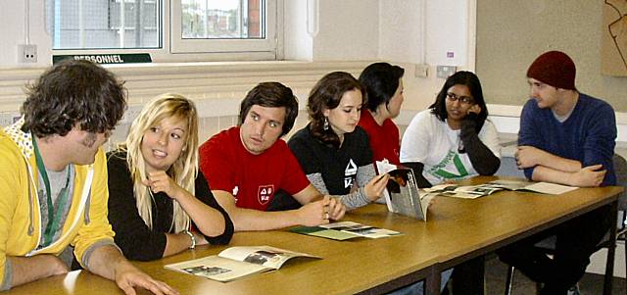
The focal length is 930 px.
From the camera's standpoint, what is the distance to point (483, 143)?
465 cm

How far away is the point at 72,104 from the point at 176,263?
2.09 ft

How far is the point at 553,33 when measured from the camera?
5.64m

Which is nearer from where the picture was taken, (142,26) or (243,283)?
(243,283)

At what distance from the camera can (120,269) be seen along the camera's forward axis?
2365 millimetres

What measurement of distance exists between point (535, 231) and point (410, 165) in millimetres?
1172

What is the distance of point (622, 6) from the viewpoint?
5.32 meters

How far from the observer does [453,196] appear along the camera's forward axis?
397 cm

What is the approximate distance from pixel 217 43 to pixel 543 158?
2036 mm

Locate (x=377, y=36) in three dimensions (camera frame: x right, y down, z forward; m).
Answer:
(0.43, -0.73, 6.19)

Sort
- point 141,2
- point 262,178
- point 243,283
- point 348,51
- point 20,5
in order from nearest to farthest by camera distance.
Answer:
1. point 243,283
2. point 262,178
3. point 20,5
4. point 141,2
5. point 348,51

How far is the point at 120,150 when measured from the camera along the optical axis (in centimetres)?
283

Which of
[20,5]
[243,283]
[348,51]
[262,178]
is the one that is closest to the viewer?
[243,283]

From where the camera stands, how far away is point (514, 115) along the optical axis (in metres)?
5.69

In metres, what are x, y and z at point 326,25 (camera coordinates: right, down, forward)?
(0.08, -0.75, 5.78)

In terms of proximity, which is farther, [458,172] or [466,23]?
[466,23]

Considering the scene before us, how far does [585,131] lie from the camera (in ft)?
14.6

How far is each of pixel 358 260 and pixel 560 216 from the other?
1250 mm

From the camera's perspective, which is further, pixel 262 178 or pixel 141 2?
pixel 141 2

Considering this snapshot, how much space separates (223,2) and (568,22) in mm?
2054

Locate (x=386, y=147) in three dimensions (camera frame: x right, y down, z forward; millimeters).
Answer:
(340, 0, 4344)

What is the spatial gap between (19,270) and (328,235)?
1095mm

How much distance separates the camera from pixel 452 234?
3189mm
